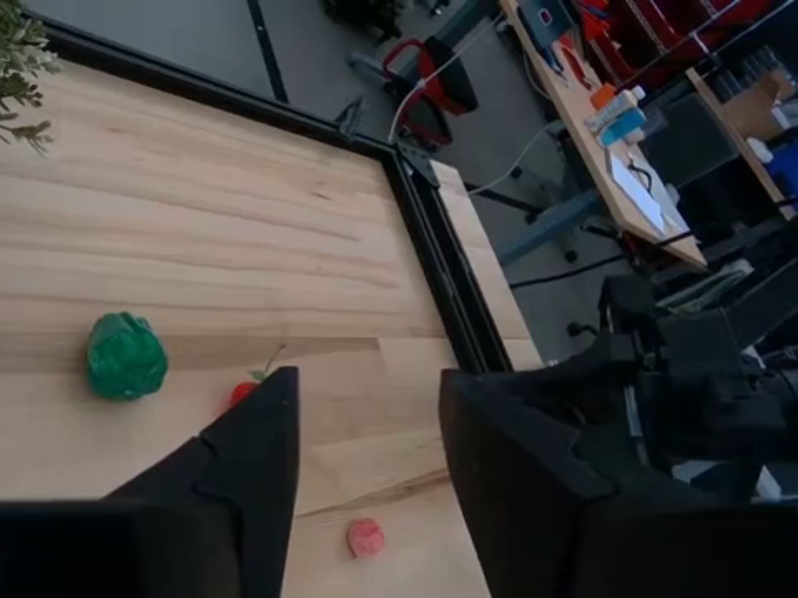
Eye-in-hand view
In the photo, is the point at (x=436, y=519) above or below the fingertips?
Below
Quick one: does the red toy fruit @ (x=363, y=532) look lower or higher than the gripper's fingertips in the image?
Lower
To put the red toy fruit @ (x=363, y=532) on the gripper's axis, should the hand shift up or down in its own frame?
Down
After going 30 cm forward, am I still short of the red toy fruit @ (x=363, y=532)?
No
